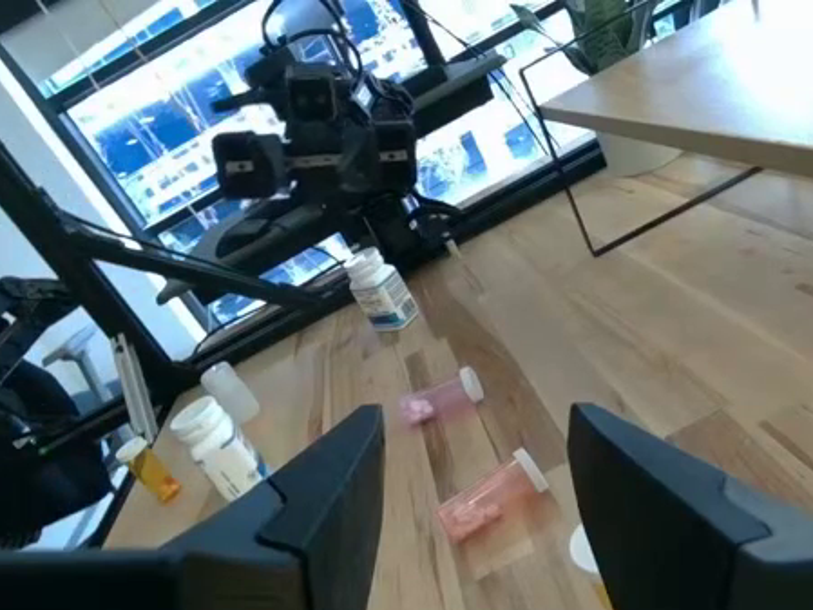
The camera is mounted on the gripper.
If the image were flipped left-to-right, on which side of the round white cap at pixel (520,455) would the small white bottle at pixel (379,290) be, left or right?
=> Right
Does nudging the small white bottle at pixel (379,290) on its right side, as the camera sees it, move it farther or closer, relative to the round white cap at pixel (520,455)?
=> Farther
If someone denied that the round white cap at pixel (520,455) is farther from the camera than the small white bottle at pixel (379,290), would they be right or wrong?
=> Right
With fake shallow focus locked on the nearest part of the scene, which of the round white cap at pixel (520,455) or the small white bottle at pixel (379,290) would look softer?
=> The small white bottle
